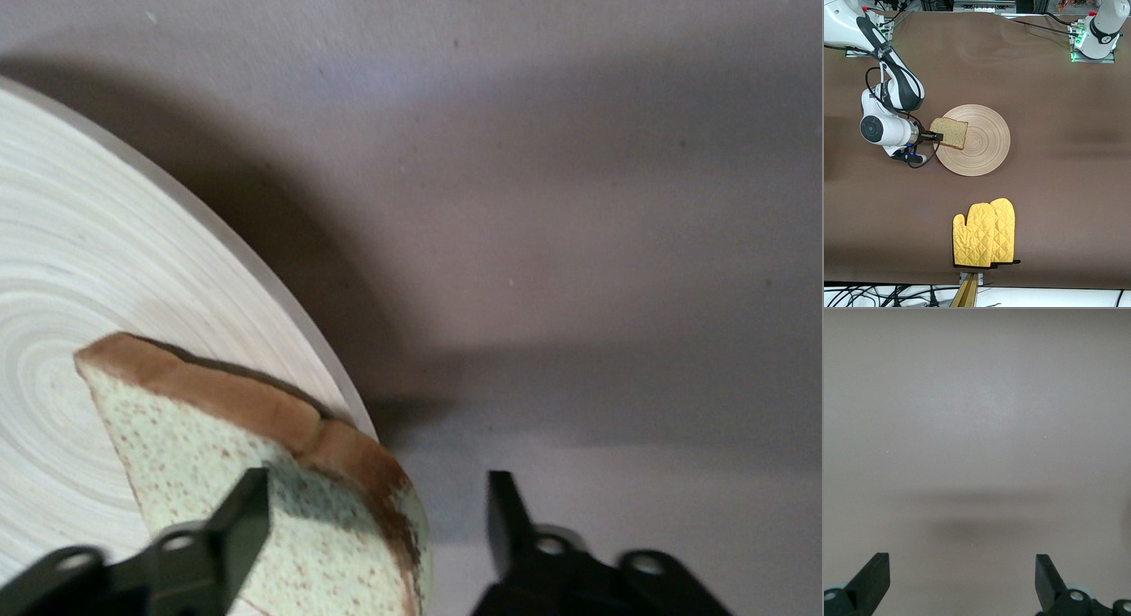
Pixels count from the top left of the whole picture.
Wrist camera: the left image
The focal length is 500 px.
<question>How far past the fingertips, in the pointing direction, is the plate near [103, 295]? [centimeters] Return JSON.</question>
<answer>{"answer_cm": 2.8}</answer>
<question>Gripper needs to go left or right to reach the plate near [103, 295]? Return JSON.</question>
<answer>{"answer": "left"}</answer>
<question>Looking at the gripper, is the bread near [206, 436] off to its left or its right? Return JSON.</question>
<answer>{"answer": "left"}</answer>
